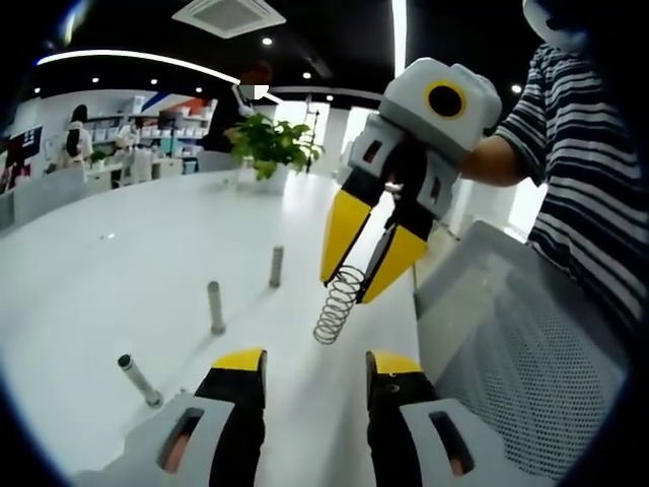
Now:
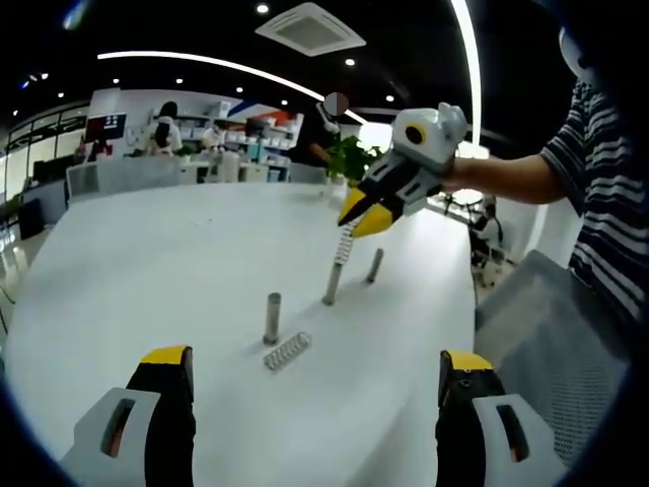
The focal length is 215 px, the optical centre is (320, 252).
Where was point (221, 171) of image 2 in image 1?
[134, 172]
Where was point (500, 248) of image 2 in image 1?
hidden
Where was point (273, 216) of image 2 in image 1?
[169, 217]
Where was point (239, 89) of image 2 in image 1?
[154, 81]
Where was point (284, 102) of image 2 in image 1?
[198, 90]
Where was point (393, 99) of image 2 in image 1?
[311, 76]
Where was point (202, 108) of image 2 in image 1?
[116, 105]
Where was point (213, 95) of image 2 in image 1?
[128, 91]
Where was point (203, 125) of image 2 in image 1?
[117, 124]
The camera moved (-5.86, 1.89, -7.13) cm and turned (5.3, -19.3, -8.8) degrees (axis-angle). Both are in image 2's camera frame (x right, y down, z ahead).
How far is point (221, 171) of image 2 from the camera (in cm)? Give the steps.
Same point in image 1: (134, 172)
Lens distortion: too large to triangulate
Estimated depth ≈ 251.2 cm
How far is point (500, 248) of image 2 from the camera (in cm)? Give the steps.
Same point in image 1: hidden, so can't triangulate
Estimated depth ≈ 249.9 cm
